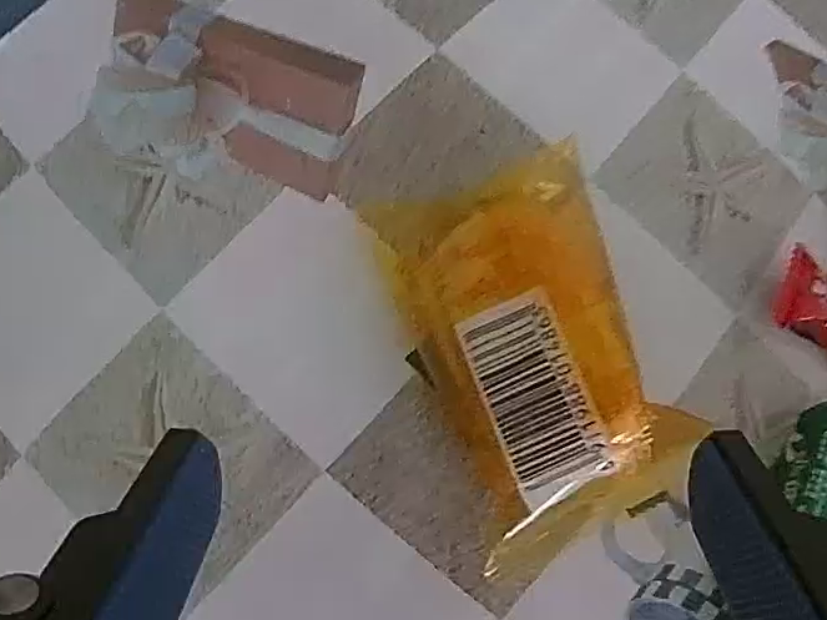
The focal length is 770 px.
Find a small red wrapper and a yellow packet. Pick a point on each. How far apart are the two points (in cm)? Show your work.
Small red wrapper: at (810, 305), depth ≈ 22.8 cm
Yellow packet: at (498, 276), depth ≈ 19.0 cm
Difference across the image ≈ 10.5 cm
Depth difference = 22.8 − 19.0 = 3.8 cm
Distance = √(difference across the image² + depth difference²) = √(10.5² + 3.8²) = 11.2 cm
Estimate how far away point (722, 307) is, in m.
0.240
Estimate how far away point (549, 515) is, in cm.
17.9
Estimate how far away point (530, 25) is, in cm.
26.2
